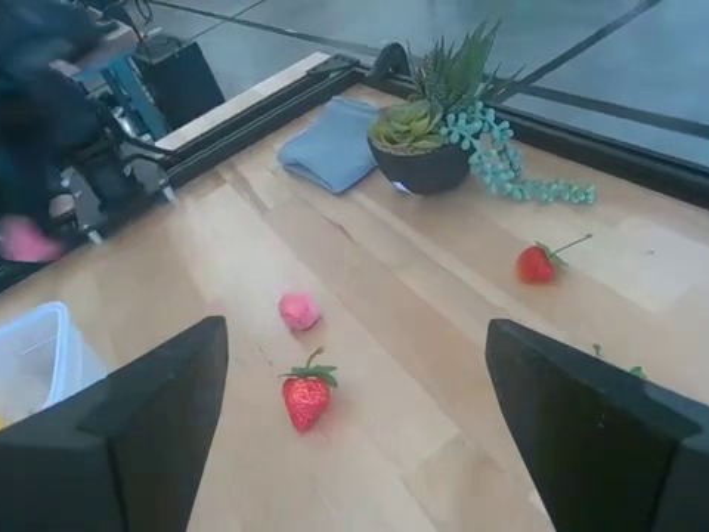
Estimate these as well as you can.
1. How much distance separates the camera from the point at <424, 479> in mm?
280 millimeters
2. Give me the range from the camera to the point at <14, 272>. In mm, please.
572 millimeters
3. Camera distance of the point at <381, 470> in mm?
290 millimeters
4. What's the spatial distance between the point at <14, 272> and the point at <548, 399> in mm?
674 millimeters
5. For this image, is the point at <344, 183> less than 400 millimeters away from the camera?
no
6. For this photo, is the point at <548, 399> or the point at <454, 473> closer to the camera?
the point at <548, 399>
